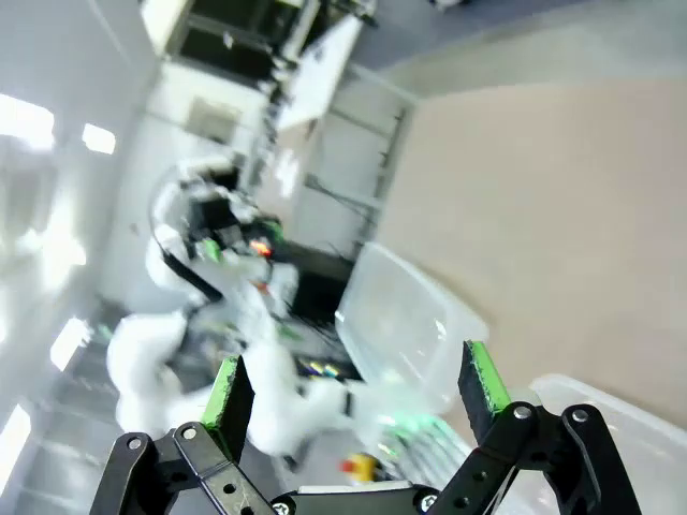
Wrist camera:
1. Of point [464, 276] and the tub seen at [408, 323], which has the smaller depth?
That's point [464, 276].
2. camera to point [585, 225] distance pls
It's roughly 45.4 centimeters from the lens.
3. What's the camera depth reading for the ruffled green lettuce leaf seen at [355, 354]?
I can't see the ruffled green lettuce leaf here.
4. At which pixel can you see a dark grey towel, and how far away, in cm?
I don't see any dark grey towel in this image.
